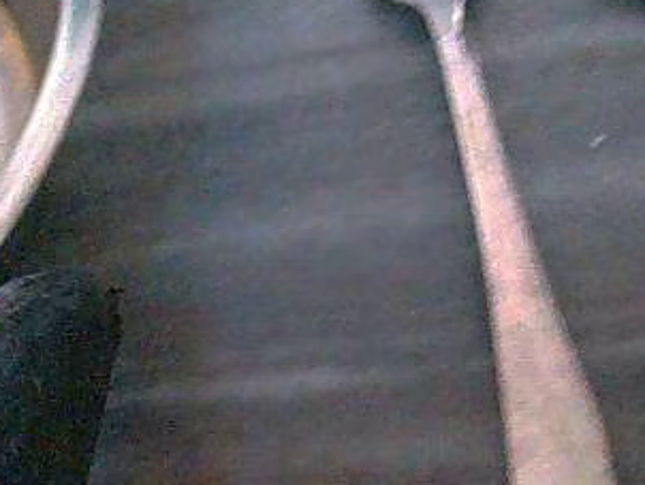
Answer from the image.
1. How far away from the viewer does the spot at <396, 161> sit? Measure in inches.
5.2in.
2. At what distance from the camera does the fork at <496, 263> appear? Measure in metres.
0.116m.
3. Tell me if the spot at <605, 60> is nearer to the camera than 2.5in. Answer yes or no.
No.
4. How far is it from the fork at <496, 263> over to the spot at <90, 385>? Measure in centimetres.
5.5cm.
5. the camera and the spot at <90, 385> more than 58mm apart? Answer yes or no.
Yes.
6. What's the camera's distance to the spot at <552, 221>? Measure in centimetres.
12.3cm.
